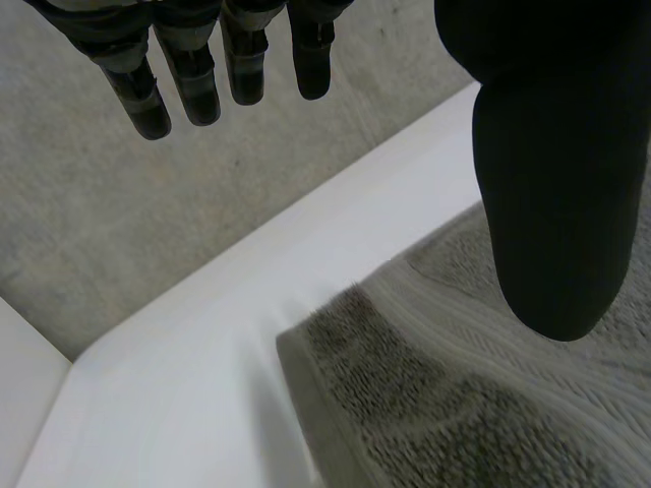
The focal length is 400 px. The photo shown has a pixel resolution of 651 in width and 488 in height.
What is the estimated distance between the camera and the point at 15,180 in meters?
0.504

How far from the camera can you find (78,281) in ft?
1.822

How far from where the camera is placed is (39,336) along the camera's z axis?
0.530 m

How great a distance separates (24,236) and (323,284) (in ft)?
1.391

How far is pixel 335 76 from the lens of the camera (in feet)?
2.039

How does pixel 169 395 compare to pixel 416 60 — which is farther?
pixel 416 60

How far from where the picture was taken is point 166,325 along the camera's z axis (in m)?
0.482

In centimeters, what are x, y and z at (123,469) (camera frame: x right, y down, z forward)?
(-15.0, 16.5, 29.3)

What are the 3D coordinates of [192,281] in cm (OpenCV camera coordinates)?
(-19.3, 4.9, 57.5)

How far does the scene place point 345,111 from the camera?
64.0 cm

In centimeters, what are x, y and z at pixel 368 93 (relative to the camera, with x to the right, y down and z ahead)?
(6.9, -25.1, 64.7)

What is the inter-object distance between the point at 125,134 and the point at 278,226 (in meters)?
0.240

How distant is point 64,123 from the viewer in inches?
20.06

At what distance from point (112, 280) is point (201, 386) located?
12.66 inches

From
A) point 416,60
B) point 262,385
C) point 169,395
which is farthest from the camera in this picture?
point 416,60

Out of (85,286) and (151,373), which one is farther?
(85,286)

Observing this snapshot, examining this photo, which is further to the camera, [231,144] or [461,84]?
[461,84]

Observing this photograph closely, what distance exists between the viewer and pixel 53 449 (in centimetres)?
36.9

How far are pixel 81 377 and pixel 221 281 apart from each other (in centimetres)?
20.3

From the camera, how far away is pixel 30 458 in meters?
0.380

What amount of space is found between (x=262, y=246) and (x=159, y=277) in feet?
0.580

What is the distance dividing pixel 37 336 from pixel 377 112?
596mm

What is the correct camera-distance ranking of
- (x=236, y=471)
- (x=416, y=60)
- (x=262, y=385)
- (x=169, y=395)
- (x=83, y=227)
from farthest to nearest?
(x=416, y=60) > (x=83, y=227) > (x=169, y=395) > (x=262, y=385) > (x=236, y=471)
